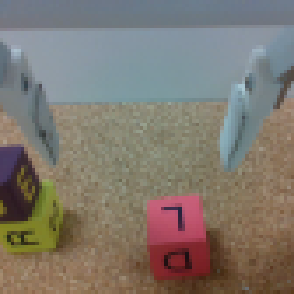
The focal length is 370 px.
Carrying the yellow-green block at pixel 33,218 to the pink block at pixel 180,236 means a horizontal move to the right in the frame.
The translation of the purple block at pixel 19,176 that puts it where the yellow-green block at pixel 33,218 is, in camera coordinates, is 0.005 meters right, 0.027 meters down and 0.012 meters forward.
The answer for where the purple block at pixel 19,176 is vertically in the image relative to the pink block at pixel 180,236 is up.
